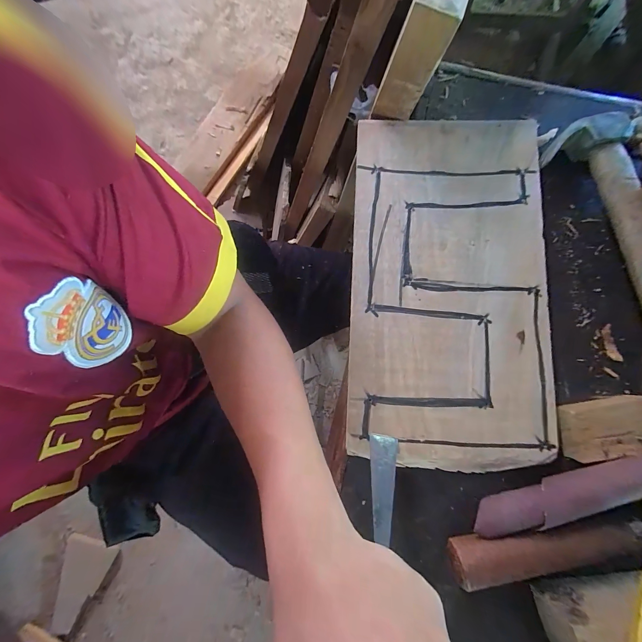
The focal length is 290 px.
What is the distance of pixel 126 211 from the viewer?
0.168m

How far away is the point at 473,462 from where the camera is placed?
247 millimetres

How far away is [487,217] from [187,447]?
0.456 m

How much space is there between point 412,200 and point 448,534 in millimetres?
299

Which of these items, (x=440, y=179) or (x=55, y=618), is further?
(x=55, y=618)

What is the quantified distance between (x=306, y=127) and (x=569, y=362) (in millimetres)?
736

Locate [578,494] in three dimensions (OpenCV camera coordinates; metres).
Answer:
(0.201, 0.136, 0.228)

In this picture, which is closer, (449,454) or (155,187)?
(155,187)

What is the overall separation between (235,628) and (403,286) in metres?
1.150

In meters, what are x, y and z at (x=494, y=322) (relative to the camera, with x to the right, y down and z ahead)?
(0.157, 0.001, 0.264)

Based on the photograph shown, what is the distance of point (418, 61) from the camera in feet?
0.809

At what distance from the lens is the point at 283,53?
1.135 metres

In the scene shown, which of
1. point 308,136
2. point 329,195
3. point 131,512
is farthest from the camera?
point 308,136

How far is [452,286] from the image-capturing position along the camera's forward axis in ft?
0.894

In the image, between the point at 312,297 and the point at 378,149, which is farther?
the point at 312,297

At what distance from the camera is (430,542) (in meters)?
0.240

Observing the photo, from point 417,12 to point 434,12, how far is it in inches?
0.55

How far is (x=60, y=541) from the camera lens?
88.7cm

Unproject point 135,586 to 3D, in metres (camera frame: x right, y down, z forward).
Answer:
(-0.568, 0.811, 0.894)

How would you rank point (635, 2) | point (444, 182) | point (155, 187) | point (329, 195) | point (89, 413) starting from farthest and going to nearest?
point (635, 2)
point (329, 195)
point (444, 182)
point (89, 413)
point (155, 187)

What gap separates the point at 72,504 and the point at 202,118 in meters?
1.382

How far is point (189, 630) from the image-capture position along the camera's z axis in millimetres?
866

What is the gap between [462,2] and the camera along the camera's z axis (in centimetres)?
21.4
